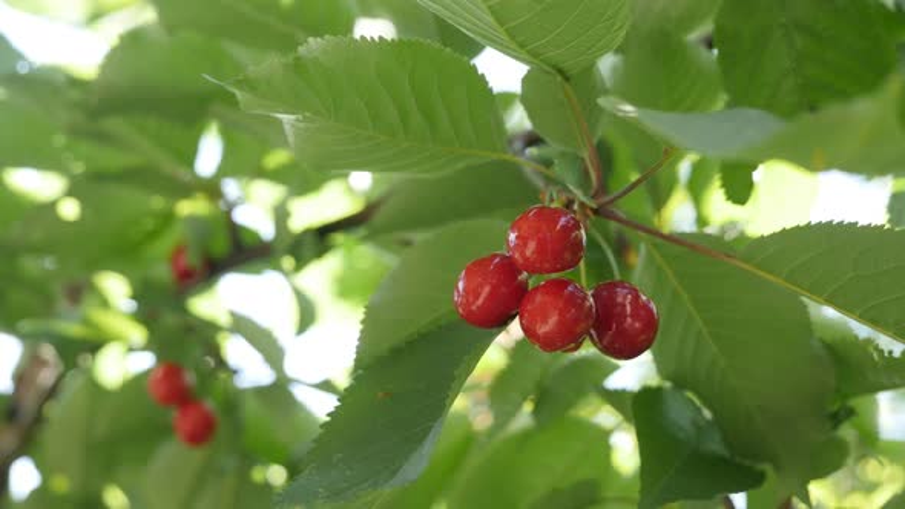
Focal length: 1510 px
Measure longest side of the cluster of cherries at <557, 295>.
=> about 0.051 m
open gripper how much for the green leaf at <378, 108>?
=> about 0.034 m
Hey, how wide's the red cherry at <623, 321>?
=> about 0.021 m
